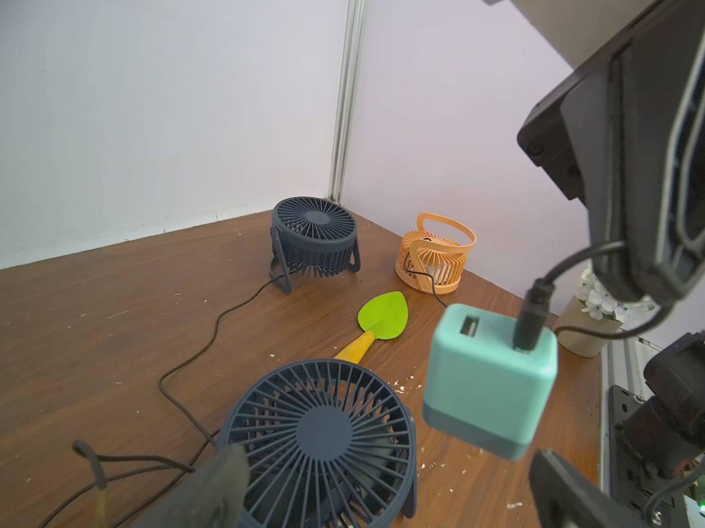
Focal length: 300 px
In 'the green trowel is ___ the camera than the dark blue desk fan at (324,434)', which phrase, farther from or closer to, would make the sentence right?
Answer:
farther from
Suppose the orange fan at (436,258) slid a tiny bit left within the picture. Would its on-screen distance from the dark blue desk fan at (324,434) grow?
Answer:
no
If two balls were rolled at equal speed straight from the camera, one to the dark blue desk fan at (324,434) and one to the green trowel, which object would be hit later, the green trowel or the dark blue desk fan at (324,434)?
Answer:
the green trowel
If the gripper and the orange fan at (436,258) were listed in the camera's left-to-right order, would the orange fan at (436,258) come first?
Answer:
no
